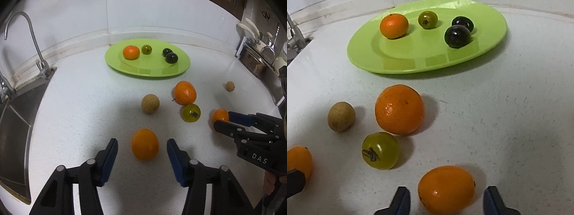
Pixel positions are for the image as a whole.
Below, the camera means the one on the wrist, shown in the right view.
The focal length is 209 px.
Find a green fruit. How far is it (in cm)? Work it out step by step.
Position in the image: (380, 151)
Endpoints: (380, 131), (380, 169)
Span in pixels = 169 - 131 = 38 px
Real span ≈ 2.7 cm
Depth = focal length × real span / span in pixels = 209 × 2.7 / 38 = 14.9 cm
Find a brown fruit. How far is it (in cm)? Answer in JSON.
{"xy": [341, 117], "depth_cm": 16.8}
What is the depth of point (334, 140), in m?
0.18
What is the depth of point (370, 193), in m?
0.15
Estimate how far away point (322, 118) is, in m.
0.20
